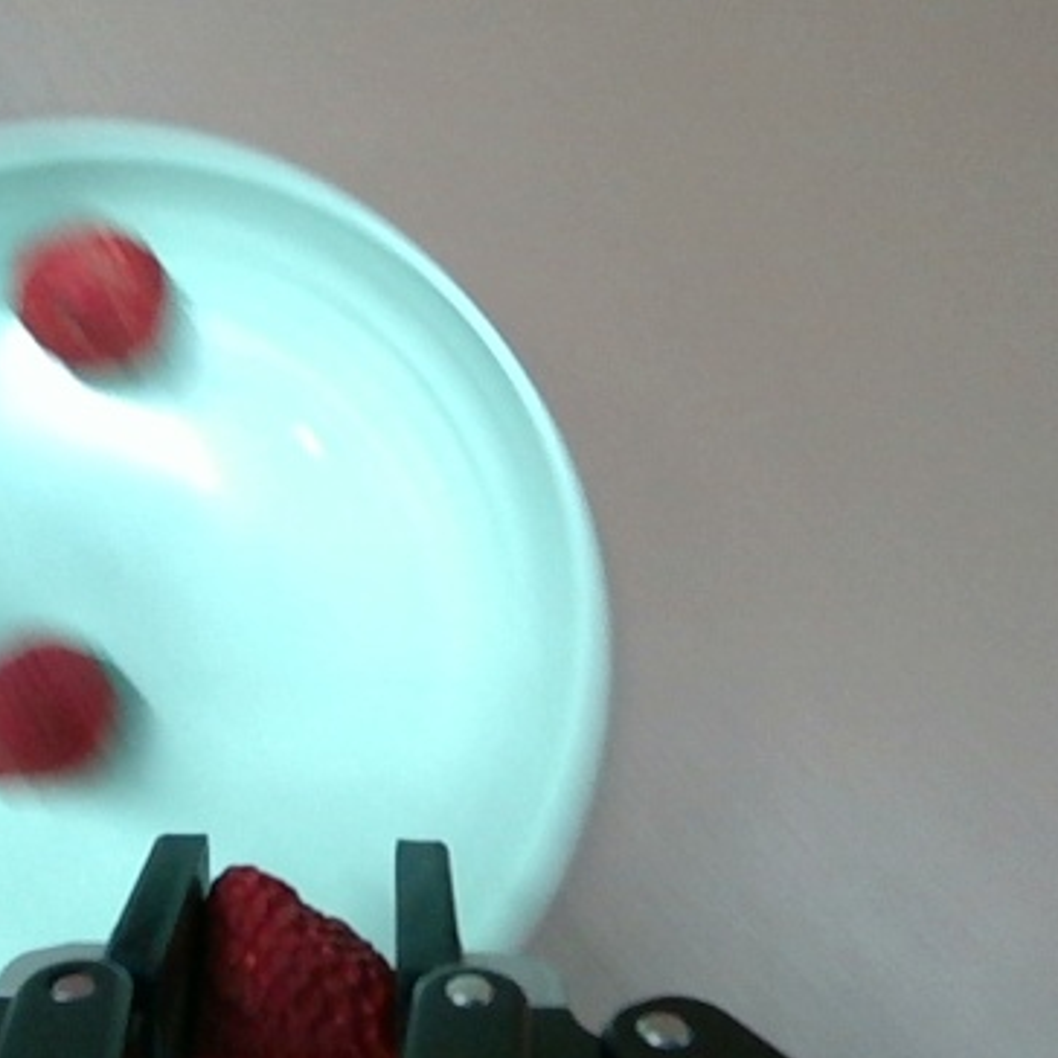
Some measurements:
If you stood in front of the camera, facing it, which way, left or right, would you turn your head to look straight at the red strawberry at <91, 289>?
Right
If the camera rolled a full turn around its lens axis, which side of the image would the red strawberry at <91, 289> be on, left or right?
Left
